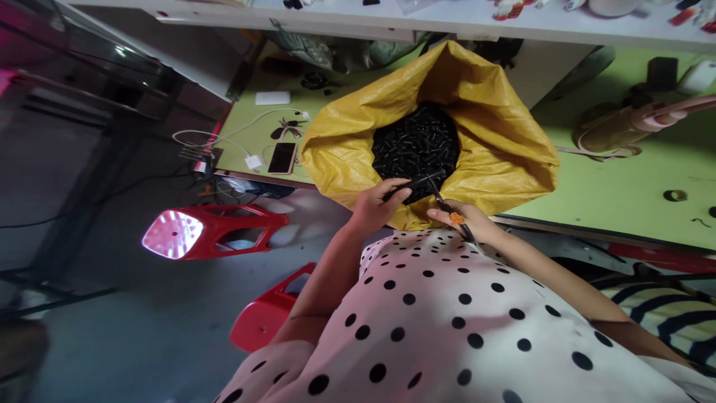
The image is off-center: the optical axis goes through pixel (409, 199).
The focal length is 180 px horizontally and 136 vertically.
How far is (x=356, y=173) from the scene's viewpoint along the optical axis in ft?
1.294

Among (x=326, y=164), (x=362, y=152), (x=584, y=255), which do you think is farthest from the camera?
(x=584, y=255)

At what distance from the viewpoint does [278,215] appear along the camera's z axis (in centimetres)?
147.4

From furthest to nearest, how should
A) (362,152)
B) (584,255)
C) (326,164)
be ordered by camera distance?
1. (584,255)
2. (362,152)
3. (326,164)

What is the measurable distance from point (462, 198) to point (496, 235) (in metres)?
0.159

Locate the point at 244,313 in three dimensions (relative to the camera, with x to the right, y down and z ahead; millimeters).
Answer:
(-830, 761, 891)

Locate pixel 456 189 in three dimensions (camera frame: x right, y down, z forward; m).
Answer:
(0.114, -0.032, 0.428)

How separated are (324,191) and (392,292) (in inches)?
11.61

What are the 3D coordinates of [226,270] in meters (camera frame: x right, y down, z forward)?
(-1.494, 0.763, 1.449)

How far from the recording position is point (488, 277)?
19.2cm

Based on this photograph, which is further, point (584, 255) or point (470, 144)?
point (584, 255)

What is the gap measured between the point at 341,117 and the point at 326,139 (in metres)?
0.073

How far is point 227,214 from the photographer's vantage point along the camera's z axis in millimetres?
1505

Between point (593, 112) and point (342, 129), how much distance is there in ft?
2.644

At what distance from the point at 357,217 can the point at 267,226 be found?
160.9cm

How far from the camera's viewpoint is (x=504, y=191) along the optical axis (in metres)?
0.424

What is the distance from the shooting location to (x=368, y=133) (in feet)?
1.443

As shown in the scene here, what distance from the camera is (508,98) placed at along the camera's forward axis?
1.063 feet

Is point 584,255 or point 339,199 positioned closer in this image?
point 339,199

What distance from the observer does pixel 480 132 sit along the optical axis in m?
0.411

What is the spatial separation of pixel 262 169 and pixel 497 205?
807 mm

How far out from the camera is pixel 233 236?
1669mm
